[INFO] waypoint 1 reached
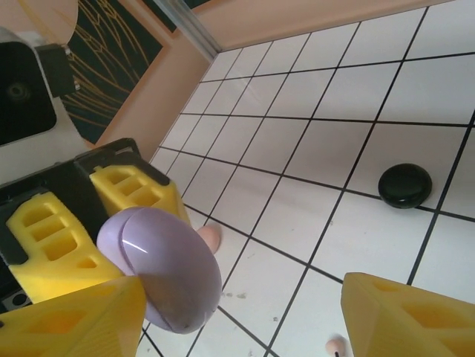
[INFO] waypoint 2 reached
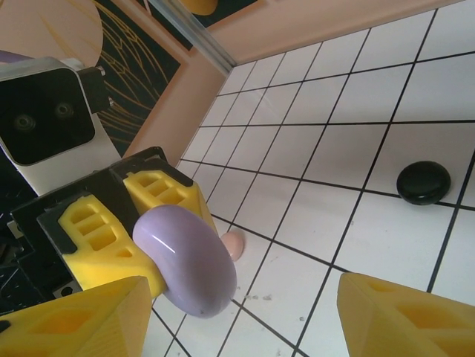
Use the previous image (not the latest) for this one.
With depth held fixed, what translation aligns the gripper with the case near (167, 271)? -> 2.3 centimetres left / 0.8 centimetres up
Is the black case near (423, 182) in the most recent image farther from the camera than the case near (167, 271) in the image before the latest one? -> Yes
